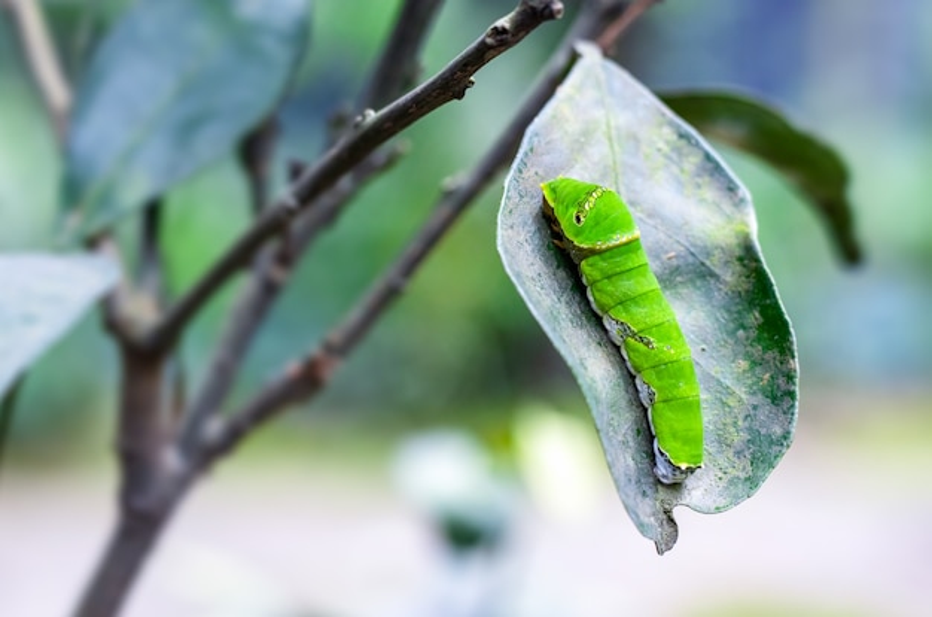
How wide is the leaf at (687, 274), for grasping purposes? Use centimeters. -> 2.8 centimeters
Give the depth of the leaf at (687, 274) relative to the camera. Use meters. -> 0.214 meters
